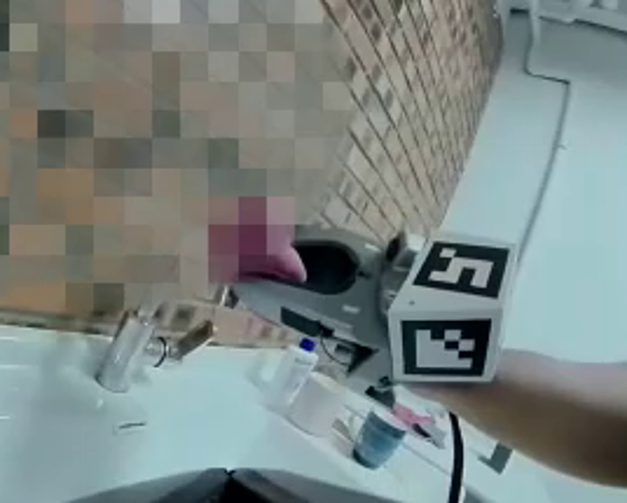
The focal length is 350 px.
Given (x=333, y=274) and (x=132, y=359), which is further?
(x=132, y=359)

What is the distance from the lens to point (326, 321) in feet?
0.800

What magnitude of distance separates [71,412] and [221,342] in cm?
35.9

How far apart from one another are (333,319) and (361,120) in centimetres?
63.7

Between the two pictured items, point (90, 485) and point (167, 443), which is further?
point (167, 443)

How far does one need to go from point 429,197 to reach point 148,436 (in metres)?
1.242

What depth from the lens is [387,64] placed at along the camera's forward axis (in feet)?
2.595

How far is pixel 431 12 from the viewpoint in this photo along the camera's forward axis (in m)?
0.898

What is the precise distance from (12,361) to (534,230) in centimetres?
176.9

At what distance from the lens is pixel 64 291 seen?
35.7 cm

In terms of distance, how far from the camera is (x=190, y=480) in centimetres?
8.4

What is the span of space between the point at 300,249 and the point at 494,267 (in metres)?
0.147

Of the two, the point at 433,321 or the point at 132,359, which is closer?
the point at 433,321

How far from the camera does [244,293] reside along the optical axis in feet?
0.872

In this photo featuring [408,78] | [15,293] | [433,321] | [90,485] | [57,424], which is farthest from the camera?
[408,78]

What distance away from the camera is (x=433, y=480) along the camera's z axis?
72.2cm

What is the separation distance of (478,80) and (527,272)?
80.1cm

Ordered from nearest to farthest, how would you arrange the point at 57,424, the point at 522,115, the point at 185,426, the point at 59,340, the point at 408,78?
the point at 57,424 → the point at 59,340 → the point at 185,426 → the point at 408,78 → the point at 522,115

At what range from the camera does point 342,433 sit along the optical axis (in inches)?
24.64

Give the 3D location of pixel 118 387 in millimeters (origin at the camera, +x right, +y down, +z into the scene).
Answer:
(-243, 175, 381)

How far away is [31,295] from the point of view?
1.055ft

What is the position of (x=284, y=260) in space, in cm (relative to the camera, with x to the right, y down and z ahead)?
(-2.2, 0.7, 26.9)

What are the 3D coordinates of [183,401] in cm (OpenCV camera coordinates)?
(-18.6, 22.4, 46.9)
